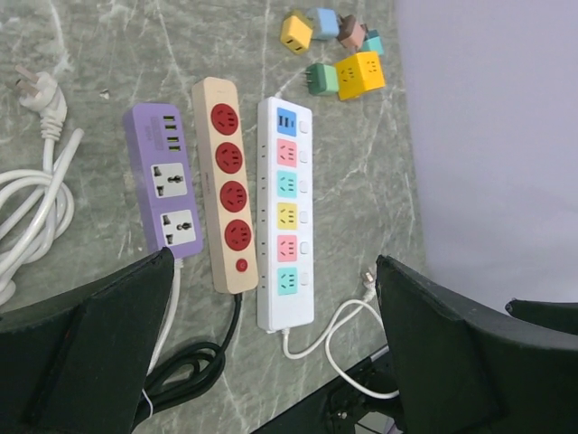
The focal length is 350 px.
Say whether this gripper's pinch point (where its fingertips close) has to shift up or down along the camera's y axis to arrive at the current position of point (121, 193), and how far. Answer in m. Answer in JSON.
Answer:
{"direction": "up", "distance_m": 0.043}

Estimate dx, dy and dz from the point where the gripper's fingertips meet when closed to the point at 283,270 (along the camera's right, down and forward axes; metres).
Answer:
(0.000, 0.048, 0.303)

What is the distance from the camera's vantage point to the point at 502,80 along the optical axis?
2.085ft

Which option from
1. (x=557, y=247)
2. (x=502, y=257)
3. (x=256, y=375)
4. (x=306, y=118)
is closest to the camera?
(x=256, y=375)

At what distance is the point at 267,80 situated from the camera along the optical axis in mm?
493

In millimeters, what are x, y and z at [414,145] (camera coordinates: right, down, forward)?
(274, -160, 760)

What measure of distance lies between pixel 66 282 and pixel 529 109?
0.734 metres

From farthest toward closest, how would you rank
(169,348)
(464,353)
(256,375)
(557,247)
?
(557,247)
(256,375)
(169,348)
(464,353)

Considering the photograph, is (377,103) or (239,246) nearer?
(239,246)

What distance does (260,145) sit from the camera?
0.464 meters

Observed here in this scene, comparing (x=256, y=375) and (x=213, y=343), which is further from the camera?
(x=256, y=375)

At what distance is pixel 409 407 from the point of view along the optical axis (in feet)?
0.355

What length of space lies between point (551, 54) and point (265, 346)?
0.651 m

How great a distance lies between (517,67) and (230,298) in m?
0.627

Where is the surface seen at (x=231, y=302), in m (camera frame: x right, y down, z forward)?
(-0.069, 0.102, 0.435)

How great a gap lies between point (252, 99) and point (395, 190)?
1.171 ft

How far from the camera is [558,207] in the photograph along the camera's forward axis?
1.967 feet

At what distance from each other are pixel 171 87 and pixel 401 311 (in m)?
0.374

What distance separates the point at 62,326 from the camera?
0.077m

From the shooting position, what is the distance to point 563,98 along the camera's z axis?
1.891 feet

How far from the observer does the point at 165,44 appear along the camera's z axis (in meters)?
0.396

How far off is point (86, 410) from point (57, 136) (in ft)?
0.973

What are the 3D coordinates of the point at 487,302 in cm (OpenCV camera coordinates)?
(40.3, 16.8, 70.7)

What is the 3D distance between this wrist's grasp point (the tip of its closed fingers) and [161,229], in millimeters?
235

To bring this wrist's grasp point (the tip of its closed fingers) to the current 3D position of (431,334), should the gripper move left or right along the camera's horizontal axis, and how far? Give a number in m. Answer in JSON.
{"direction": "right", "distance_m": 0.044}

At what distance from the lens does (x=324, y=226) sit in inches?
21.83

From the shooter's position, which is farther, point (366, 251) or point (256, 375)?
point (366, 251)
